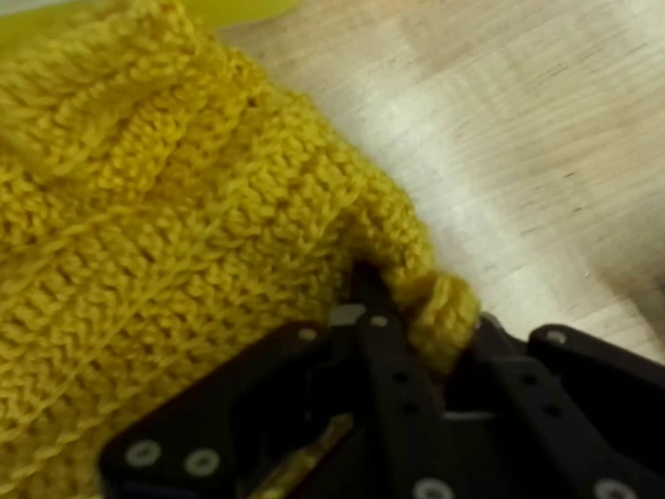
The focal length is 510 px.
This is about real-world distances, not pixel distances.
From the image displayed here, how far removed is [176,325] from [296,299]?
0.034 meters

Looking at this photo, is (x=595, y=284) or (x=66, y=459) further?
(x=595, y=284)

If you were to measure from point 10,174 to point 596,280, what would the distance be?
20.1cm

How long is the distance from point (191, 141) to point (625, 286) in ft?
0.551

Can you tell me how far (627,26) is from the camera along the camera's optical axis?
0.664 ft

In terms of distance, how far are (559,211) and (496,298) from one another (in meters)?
0.041

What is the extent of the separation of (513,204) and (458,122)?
0.037 metres

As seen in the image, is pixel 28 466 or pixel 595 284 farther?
pixel 595 284

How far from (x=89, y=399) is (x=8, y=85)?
0.085m

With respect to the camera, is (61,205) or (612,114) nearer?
(61,205)

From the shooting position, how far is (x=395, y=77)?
0.191 metres

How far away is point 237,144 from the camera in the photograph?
0.144 metres

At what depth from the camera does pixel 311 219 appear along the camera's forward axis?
0.141 metres

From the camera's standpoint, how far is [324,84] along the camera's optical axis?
0.188 m

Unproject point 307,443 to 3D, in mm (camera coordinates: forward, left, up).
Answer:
(118, 6, -45)

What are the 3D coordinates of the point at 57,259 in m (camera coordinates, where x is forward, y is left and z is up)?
(0.134, 0.074, -0.003)

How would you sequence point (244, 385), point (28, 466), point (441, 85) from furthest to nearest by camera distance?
point (441, 85) → point (28, 466) → point (244, 385)

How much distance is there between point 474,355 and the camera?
0.375 feet

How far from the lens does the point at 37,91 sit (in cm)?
13.1

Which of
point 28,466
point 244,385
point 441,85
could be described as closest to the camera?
point 244,385

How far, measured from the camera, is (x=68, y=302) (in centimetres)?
13.2

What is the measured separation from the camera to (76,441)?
13.1cm

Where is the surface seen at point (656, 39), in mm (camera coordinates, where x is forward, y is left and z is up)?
(204, -125, 81)
